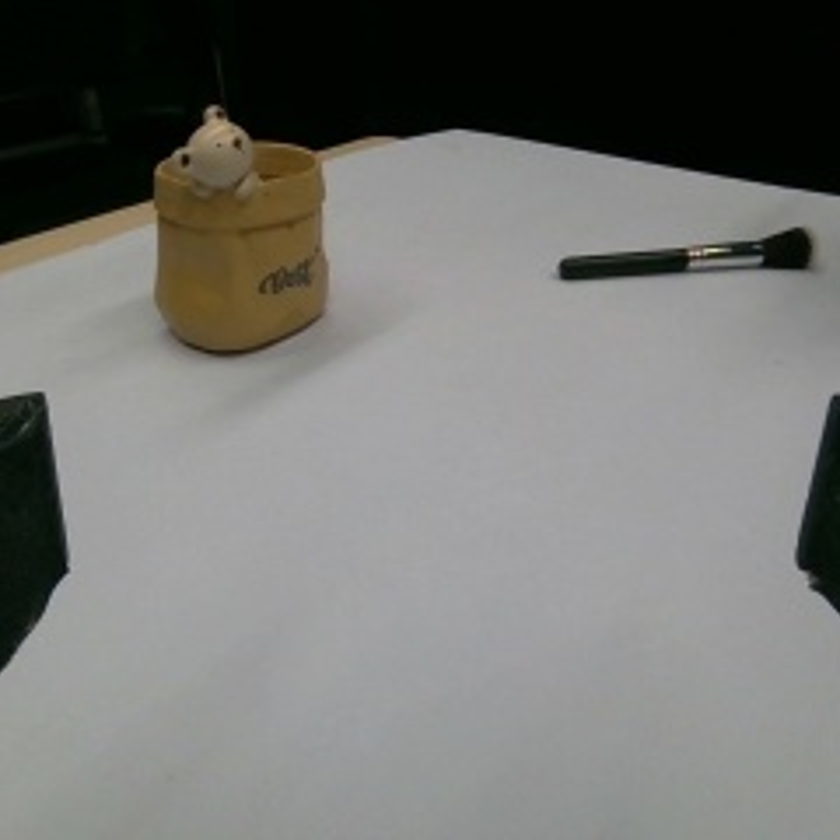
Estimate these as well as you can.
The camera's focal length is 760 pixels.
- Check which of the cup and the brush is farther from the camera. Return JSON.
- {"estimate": "brush"}
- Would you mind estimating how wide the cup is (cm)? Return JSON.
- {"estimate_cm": 7.2}
